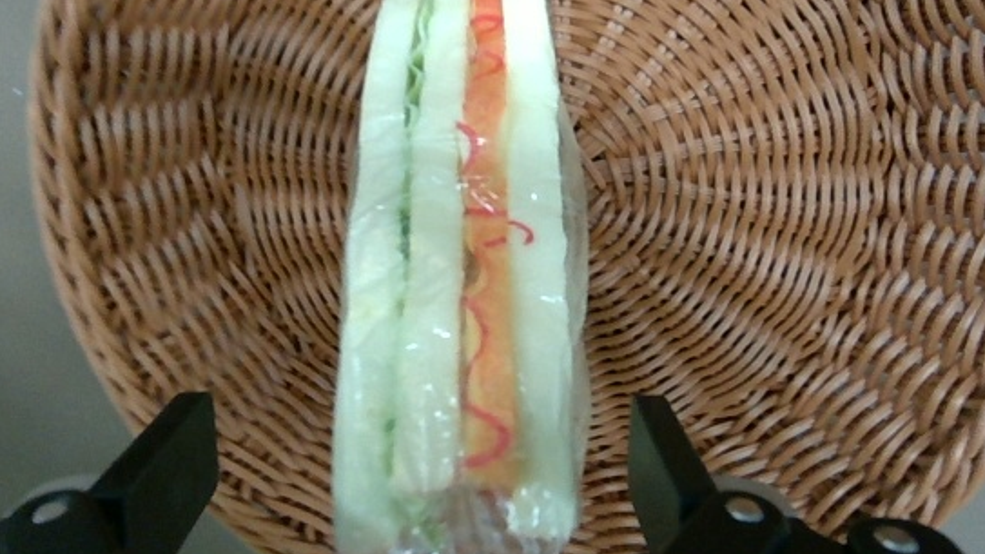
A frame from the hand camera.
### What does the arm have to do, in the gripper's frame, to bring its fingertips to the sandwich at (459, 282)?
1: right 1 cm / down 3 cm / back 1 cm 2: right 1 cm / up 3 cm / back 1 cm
2

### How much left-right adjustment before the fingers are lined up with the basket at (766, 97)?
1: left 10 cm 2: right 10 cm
2

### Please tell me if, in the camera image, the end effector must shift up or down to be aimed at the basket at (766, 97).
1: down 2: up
2

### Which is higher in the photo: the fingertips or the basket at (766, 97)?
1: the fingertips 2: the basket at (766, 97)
2

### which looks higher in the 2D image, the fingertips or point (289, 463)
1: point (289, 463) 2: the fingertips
2

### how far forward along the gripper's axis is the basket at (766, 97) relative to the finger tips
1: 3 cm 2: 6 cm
2

